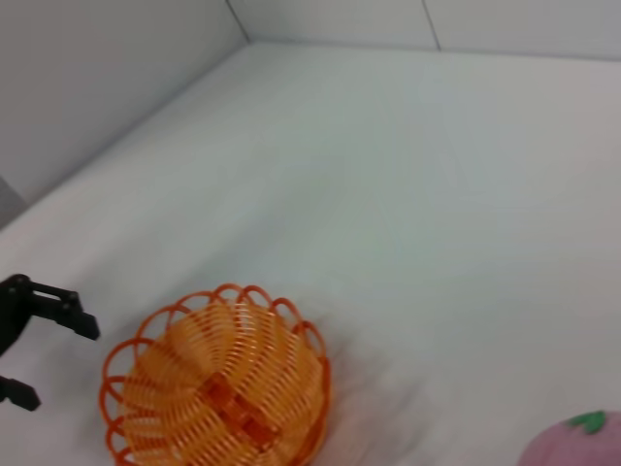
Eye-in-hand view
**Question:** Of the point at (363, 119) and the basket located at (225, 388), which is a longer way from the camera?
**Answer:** The point at (363, 119)

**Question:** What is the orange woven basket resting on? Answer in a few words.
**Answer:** On a white surface

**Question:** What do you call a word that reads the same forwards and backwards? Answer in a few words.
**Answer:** A palindrome

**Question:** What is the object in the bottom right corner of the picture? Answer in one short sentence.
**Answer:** It is a pink, rounded object with a green leaf shape on top, like a toy peach.

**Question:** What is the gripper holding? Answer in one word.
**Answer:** Nothing

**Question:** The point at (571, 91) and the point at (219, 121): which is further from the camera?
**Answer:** The point at (219, 121)

